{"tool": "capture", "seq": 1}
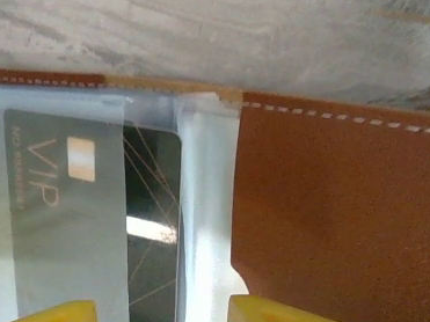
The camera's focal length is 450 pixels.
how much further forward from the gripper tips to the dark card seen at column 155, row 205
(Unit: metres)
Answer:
~0.025 m.
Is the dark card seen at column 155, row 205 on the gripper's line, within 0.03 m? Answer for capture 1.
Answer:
Yes.
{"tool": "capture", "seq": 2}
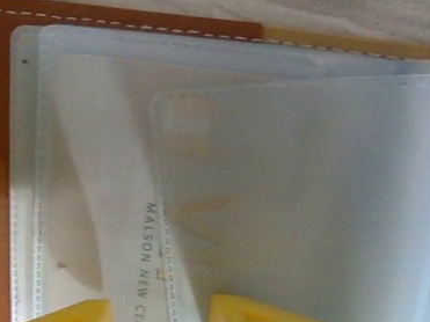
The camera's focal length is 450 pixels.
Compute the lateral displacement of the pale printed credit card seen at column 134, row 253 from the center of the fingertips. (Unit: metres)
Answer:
Left by 0.006 m.
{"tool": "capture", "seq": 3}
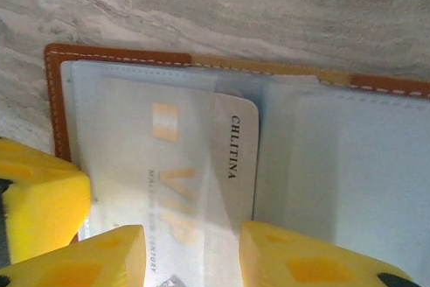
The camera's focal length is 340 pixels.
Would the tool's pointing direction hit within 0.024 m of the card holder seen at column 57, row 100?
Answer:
No.
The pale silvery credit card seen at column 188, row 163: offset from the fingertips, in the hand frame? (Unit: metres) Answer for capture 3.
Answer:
Left by 0.001 m / up by 0.014 m / forward by 0.016 m.
